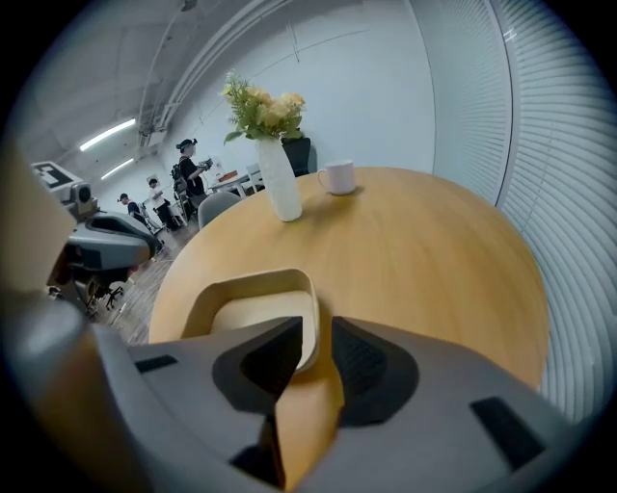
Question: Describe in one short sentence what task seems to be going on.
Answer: A robot gripper seems to be reaching toward a shallow beige tray on a round table.

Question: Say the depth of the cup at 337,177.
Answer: 39.7 centimeters

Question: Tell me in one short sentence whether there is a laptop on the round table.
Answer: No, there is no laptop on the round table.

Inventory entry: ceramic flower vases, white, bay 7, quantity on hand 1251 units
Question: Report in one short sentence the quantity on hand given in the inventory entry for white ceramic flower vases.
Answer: The inventory entry lists 1251 units on hand.

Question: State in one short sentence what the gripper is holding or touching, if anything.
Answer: The gripper does not appear to be holding anything between its fingers.

